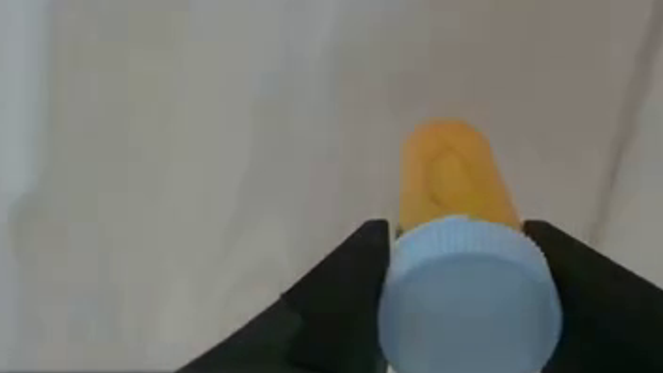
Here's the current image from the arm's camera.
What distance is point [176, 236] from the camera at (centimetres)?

I'd estimate 21.8 centimetres.

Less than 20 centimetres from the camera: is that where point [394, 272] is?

Yes

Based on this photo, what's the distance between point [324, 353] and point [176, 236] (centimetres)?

I'd say 16.2 centimetres.

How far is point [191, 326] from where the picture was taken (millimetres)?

Around 229 millimetres.

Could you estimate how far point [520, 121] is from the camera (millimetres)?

185 millimetres or so.

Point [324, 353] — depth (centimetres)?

About 6.4 centimetres from the camera.

